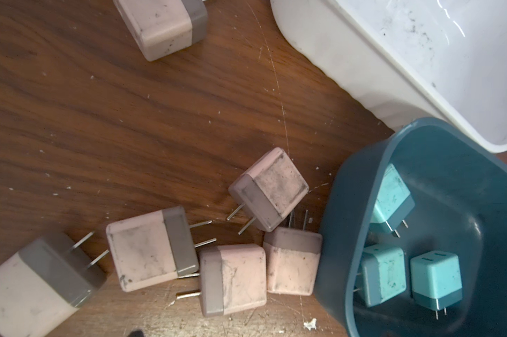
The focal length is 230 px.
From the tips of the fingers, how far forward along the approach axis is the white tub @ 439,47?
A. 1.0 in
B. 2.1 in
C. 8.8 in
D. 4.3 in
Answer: C.
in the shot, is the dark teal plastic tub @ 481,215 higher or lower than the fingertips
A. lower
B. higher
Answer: B.
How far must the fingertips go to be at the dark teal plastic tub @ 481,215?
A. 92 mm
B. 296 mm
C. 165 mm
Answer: B.
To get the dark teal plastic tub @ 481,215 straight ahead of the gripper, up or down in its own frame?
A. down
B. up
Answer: A.
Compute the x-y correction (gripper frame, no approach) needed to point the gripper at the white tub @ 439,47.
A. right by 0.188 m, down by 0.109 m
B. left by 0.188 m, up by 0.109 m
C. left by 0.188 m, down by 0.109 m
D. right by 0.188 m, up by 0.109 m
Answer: D.
